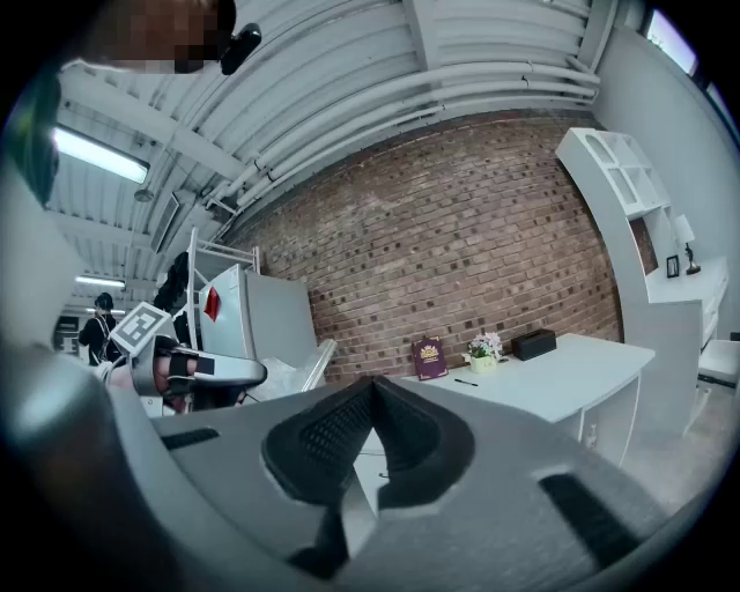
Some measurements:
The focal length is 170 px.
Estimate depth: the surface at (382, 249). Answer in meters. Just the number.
1.143
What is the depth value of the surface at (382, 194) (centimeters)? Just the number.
118.1
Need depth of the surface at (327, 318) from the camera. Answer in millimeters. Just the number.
1233
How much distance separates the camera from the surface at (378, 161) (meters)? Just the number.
1.221
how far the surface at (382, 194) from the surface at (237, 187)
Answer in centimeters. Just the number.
136.1
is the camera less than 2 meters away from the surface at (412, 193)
yes
